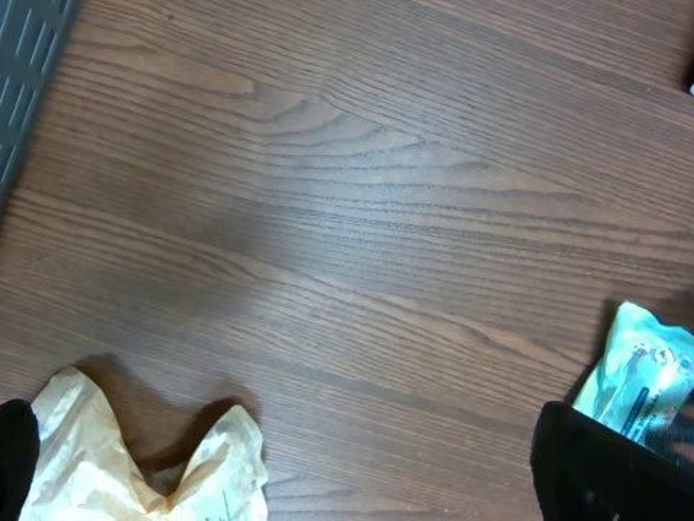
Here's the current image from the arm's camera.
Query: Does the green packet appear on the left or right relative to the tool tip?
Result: My answer: right.
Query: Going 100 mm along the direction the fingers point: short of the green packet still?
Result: yes
